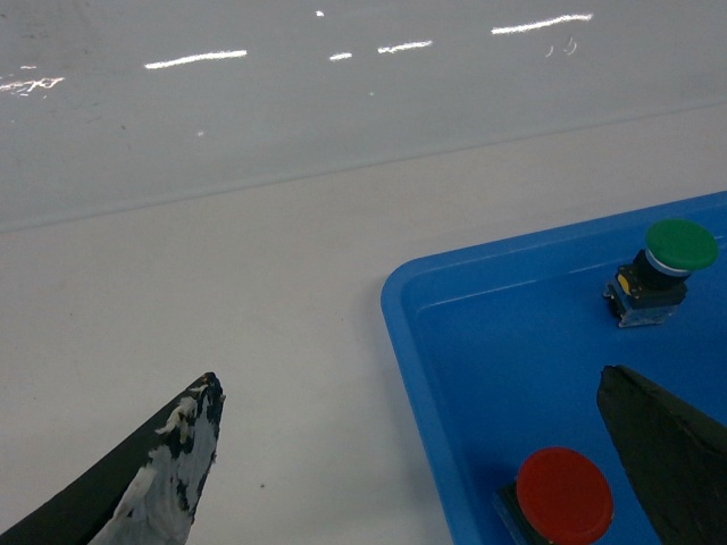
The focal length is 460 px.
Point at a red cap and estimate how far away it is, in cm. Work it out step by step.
Position in the image: (565, 495)
Edge pixels: (517, 496), (611, 496)
Size in the image = 611 - 517 = 94 px
Actual size: about 3.7 cm
Depth = focal length * actual size / size in the image = 460 * 3.7 / 94 = 18.1 cm
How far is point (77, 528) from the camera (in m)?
0.060
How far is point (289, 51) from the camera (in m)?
0.395
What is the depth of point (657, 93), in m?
0.485
